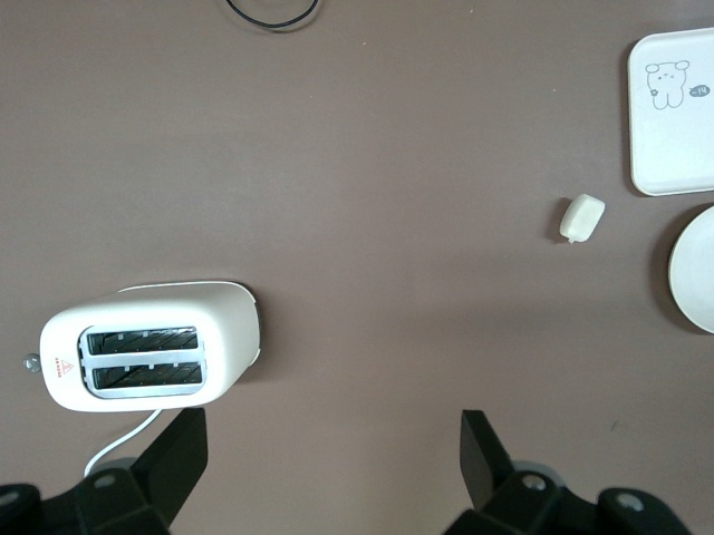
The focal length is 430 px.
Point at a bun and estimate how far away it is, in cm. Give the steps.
Location: (580, 217)
Opposite edges: (569, 242), (591, 197)
Span in pixels = sqrt((591 - 569)^2 + (242 - 197)^2) = 50 px
Real span ≈ 6.7 cm
Distance from the camera = focal length * real span / span in pixels = 430 * 6.7 / 50 = 57.6 cm
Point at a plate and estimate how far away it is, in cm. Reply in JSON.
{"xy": [697, 272], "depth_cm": 63.0}
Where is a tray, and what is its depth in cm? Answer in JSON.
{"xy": [674, 124], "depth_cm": 61.2}
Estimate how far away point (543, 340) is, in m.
0.651
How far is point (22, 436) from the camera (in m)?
0.676
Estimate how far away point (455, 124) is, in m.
0.619
